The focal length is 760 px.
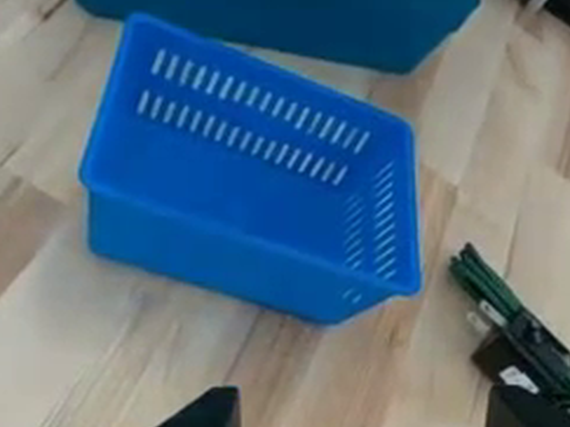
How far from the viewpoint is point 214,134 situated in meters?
0.408

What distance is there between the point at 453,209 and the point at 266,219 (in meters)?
0.137

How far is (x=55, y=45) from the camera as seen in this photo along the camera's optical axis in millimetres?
415

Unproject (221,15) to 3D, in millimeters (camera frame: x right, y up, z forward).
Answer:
(-37, 115, 459)

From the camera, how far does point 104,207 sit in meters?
0.311

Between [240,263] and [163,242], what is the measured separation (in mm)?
34

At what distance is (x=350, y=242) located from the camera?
0.399 meters

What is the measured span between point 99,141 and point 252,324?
110mm

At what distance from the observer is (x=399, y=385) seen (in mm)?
372

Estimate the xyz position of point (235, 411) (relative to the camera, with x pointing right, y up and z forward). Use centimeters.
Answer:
(-0.7, -2.6, 9.9)

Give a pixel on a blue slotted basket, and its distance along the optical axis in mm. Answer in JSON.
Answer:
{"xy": [249, 177], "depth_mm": 413}

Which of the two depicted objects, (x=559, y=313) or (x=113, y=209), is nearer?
(x=113, y=209)

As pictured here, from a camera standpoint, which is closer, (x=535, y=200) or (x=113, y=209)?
(x=113, y=209)

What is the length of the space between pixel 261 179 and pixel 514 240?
176mm

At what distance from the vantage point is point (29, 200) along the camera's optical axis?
0.348m

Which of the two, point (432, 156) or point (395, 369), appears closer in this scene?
point (395, 369)

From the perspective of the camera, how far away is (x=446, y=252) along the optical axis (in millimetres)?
448

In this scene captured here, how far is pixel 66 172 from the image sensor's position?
1.203 feet
